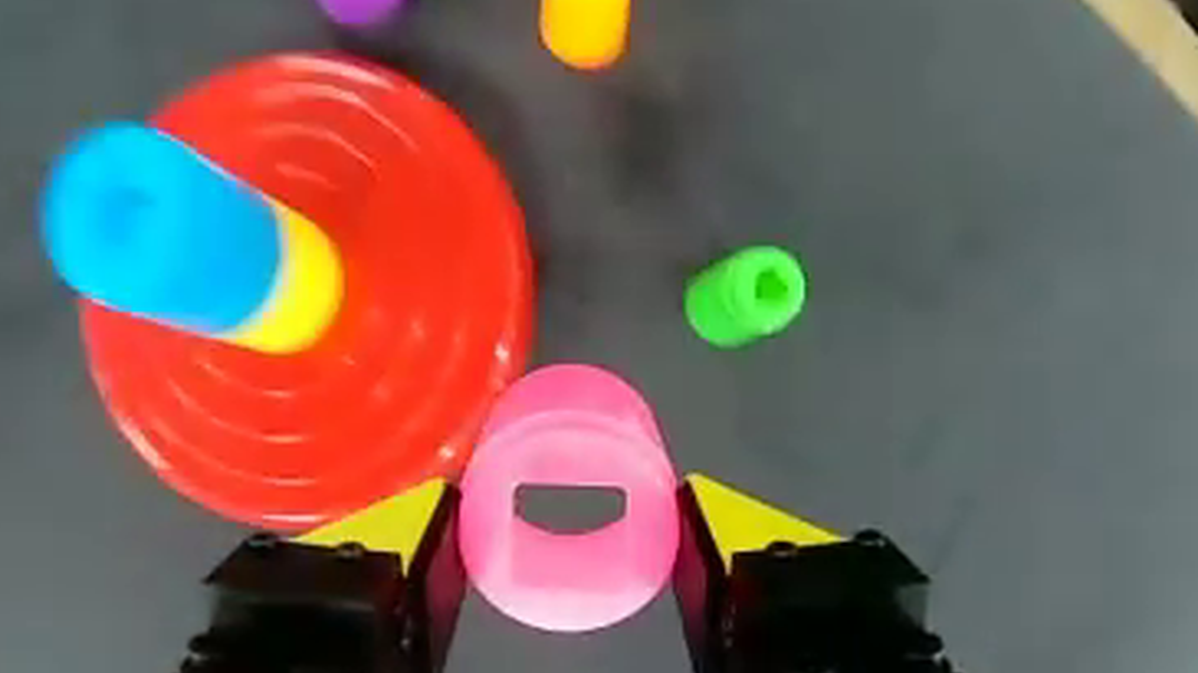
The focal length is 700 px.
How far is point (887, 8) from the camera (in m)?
0.280
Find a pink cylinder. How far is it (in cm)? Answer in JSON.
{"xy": [569, 425], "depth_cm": 10.8}
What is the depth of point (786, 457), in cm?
23.9
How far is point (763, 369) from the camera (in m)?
0.245
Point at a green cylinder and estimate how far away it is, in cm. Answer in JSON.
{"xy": [743, 300], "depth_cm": 19.7}
